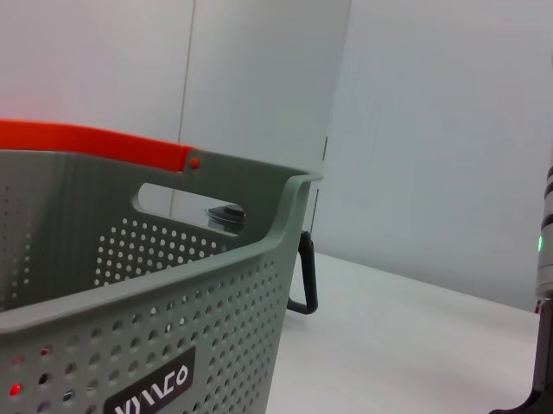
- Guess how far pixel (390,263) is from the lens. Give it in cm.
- About 92.4 centimetres.
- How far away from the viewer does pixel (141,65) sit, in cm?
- About 53.9 centimetres.
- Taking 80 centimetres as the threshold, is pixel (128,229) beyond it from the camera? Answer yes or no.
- No.
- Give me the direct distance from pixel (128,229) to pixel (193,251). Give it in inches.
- About 2.6 inches.
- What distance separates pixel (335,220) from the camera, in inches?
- About 37.7 inches.
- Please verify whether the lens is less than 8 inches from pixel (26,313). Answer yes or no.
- Yes.
